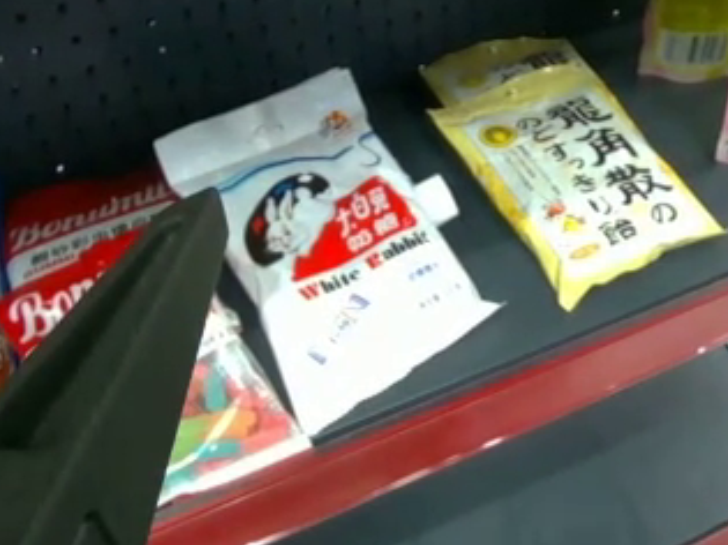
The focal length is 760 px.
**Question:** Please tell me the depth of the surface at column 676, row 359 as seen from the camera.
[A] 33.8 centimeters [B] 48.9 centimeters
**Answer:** [B]

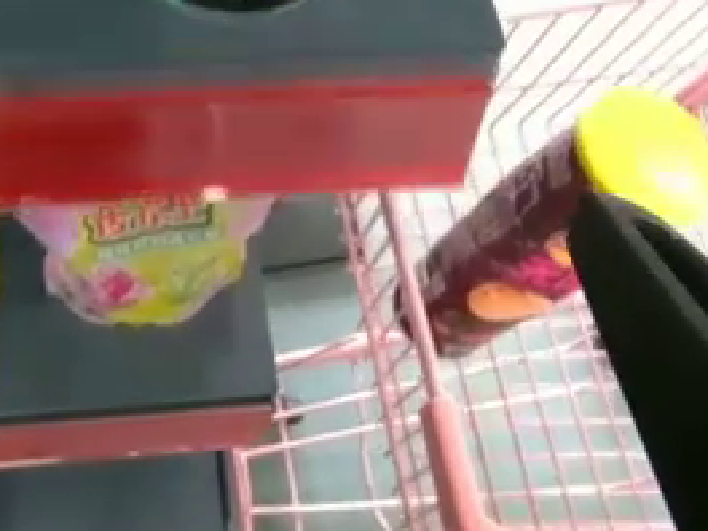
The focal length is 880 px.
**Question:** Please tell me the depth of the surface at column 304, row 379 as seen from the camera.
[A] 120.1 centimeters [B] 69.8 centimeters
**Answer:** [A]

